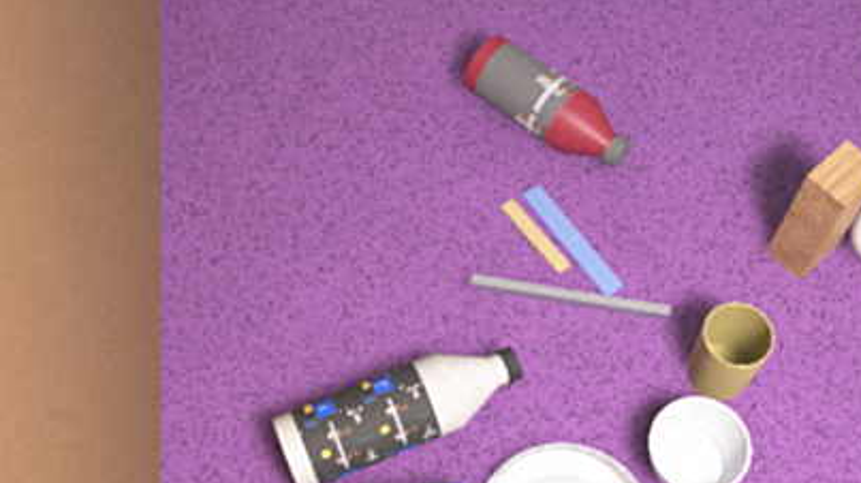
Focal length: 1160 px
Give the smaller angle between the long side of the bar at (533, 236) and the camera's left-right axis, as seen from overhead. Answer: 54°
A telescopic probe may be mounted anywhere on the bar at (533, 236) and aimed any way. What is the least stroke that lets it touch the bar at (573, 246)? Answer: 8 millimetres
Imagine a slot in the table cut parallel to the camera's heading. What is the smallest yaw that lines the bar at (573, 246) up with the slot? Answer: 32°
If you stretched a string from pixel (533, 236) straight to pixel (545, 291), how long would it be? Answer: 62 millimetres
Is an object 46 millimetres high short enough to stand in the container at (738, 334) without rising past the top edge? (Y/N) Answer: Y
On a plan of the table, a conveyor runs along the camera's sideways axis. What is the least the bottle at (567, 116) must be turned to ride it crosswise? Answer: 48°
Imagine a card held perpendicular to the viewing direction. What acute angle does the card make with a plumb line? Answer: 63°
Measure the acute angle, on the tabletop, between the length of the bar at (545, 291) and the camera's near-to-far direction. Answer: 77°
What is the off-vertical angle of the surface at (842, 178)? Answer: 90°
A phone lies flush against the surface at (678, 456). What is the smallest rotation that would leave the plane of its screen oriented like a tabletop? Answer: 0°
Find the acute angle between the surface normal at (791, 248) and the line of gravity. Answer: 90°
